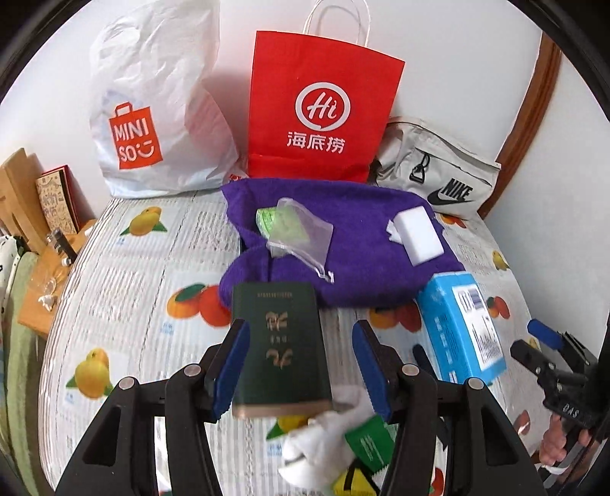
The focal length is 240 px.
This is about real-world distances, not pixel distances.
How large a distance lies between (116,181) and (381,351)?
1.463 ft

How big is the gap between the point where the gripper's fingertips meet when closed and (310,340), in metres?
0.062

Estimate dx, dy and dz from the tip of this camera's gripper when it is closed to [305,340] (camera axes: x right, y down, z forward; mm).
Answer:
(4, 27, 55)

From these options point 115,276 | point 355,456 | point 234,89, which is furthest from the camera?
point 234,89

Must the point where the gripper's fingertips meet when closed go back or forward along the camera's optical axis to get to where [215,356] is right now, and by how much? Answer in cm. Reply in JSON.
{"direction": "back", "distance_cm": 4.7}

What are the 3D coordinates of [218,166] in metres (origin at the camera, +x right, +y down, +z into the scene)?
(-0.134, -0.159, 0.339)

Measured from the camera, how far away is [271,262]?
0.952 ft

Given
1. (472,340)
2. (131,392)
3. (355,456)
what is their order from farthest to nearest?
(472,340) → (355,456) → (131,392)

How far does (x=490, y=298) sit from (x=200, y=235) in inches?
20.18

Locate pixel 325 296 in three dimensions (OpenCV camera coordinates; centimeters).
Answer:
(2.5, 3.3, 24.9)

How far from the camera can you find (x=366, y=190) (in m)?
0.395

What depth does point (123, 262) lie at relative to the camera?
0.258m

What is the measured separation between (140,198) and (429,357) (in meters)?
0.512

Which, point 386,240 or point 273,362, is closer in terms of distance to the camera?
point 273,362

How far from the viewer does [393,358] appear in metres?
0.083

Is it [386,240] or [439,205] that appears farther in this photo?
[439,205]

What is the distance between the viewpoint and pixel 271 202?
1.169 ft

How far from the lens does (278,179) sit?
0.356 metres

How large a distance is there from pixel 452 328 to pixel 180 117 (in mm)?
419

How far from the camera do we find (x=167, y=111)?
0.208 metres

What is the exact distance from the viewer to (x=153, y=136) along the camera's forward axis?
229 millimetres

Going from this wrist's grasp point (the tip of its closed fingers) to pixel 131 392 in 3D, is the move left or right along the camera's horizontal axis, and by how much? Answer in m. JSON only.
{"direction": "left", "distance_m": 0.059}

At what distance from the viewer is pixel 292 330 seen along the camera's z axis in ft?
0.618

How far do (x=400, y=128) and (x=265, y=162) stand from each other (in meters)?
0.260

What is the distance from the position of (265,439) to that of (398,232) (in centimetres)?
32.7

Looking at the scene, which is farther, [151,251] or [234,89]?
[234,89]

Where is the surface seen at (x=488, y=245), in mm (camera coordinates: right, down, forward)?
(470, -50, 446)
